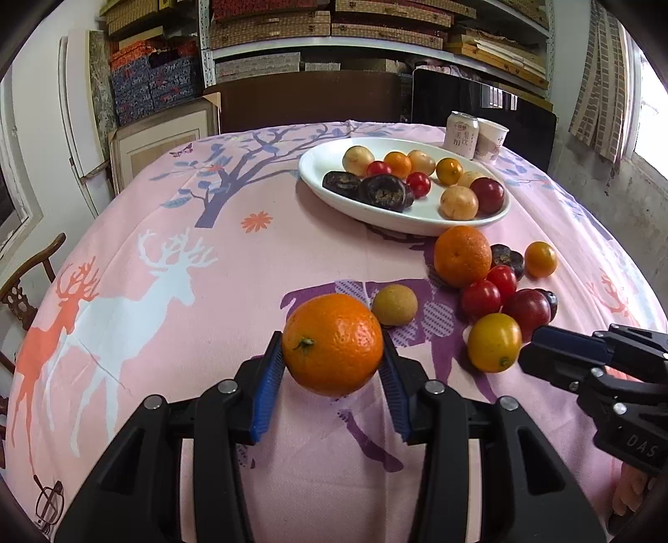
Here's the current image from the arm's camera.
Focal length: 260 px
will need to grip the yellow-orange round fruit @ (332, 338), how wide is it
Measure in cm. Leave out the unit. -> 4.2
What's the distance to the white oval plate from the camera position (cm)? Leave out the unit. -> 18.5
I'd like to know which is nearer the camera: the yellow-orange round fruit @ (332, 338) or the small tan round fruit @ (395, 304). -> yellow-orange round fruit
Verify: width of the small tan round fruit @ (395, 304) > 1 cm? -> Yes
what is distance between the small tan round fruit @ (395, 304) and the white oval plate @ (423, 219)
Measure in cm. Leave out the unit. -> 7.6
